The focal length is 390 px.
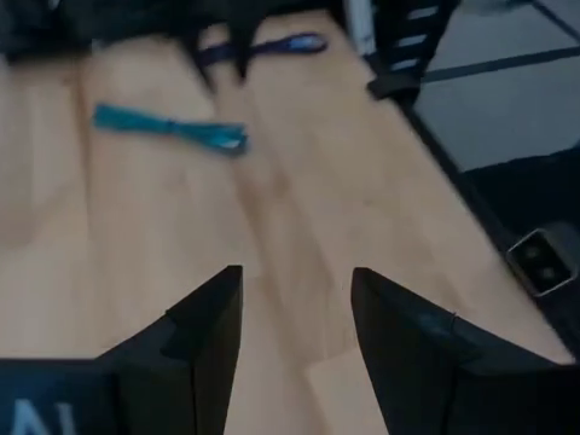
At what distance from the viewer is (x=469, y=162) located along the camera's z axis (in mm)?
1573

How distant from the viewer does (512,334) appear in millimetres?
313

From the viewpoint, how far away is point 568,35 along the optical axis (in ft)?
7.11

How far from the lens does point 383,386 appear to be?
0.09 m

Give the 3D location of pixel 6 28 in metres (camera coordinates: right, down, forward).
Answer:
(-0.327, -0.218, 0.431)

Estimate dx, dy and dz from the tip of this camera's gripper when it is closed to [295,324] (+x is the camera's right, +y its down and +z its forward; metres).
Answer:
(0.000, 0.062, 0.192)

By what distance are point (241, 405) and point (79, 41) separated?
1.477ft

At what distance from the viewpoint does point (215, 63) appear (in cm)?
46.8

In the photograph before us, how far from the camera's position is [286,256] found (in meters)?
0.33

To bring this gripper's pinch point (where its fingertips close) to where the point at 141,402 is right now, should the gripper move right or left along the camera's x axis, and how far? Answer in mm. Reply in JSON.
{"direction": "left", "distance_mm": 19}

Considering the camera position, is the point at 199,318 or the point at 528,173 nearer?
the point at 199,318

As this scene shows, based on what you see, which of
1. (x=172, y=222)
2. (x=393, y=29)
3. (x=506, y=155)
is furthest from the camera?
(x=506, y=155)

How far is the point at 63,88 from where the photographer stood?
42.7 cm

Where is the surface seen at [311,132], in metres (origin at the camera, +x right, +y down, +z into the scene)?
(0.022, -0.090, 0.417)

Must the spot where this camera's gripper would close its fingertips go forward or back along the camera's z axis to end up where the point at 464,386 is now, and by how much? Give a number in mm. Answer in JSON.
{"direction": "back", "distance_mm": 50}

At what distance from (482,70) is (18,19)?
1993 millimetres

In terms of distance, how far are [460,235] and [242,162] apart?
215 mm

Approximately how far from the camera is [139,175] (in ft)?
1.21

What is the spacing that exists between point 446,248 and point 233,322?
0.990ft

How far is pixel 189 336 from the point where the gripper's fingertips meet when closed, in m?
0.05

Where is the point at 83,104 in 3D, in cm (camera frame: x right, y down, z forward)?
(-22.5, -12.4, 41.5)

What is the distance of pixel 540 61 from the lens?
2.00 m

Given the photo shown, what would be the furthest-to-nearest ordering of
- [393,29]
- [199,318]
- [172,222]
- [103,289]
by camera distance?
1. [393,29]
2. [172,222]
3. [103,289]
4. [199,318]

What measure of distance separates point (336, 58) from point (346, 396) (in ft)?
1.28

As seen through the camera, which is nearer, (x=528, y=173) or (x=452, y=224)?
(x=452, y=224)

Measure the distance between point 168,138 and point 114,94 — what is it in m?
0.10

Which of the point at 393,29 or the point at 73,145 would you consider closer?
the point at 73,145
